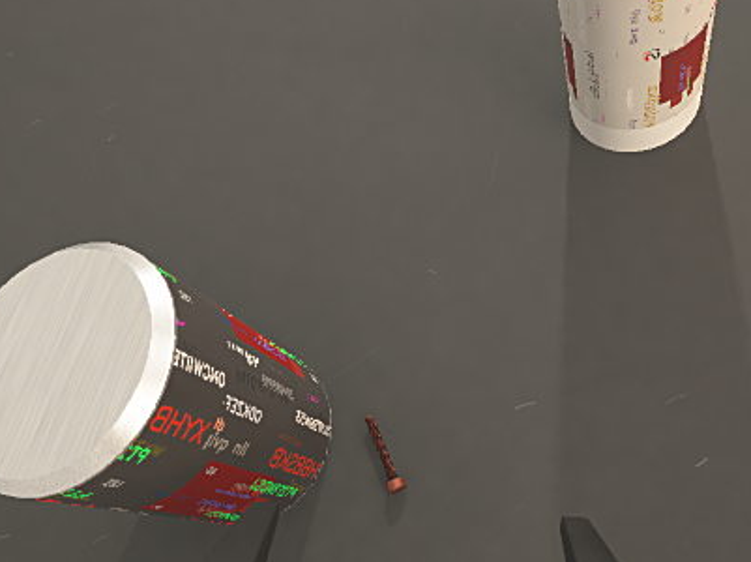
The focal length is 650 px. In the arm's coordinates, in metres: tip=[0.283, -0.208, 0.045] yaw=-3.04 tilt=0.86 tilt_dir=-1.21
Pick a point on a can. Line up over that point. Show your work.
Can: at (132, 394)
Going straight down, the gripper lands at: (483, 534)
Error right in the image: about -0.070 m
Error up in the image: about 0.025 m
Image right, in the arm's axes = (cos(yaw), sin(yaw)) = (cos(-3.04), sin(-3.04)) = (-0.995, -0.101)
Image up, in the arm's axes = (-sin(yaw), cos(yaw)) = (0.101, -0.995)
Move = error right * image right + error up * image up = -0.070 * (-0.995, -0.101) + 0.025 * (0.101, -0.995) = (0.072, -0.018) m
Goal = tip + move = (0.283, -0.208) + (0.072, -0.018) = (0.355, -0.226) m
Distance to move = sqrt(0.072^2 + (-0.018)^2) = 0.074 m
Lined up to begin with (within 0.02 m)? 0.074 >= 0.02, so no
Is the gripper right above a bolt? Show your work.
Bolt: at (384, 458)
Going straight down, the gripper lands at: (483, 534)
Error right in the image: about -0.038 m
Error up in the image: about 0.027 m
Image right, in the arm's axes = (cos(yaw), sin(yaw)) = (cos(-3.04), sin(-3.04)) = (-0.995, -0.101)
Image up, in the arm's axes = (-sin(yaw), cos(yaw)) = (0.101, -0.995)
Move = error right * image right + error up * image up = -0.038 * (-0.995, -0.101) + 0.027 * (0.101, -0.995) = (0.041, -0.023) m
Goal = tip + move = (0.283, -0.208) + (0.041, -0.023) = (0.324, -0.231) m
Distance to move = sqrt(0.041^2 + (-0.023)^2) = 0.047 m
Lined up (within 0.02 m)? 0.047 >= 0.02, so no
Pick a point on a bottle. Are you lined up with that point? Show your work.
Bottle: at (637, 2)
Going straight down, the gripper lands at: (483, 534)
Error right in the image: about 0.061 m
Error up in the image: about 0.156 m
Image right, in the arm's axes = (cos(yaw), sin(yaw)) = (cos(-3.04), sin(-3.04)) = (-0.995, -0.101)
Image up, in the arm's axes = (-sin(yaw), cos(yaw)) = (0.101, -0.995)
Move = error right * image right + error up * image up = 0.061 * (-0.995, -0.101) + 0.156 * (0.101, -0.995) = (-0.045, -0.161) m
Goal = tip + move = (0.283, -0.208) + (-0.045, -0.161) = (0.238, -0.369) m
Distance to move = sqrt((-0.045)^2 + (-0.161)^2) = 0.167 m
Lined up (within 0.02 m)? 0.167 >= 0.02, so no
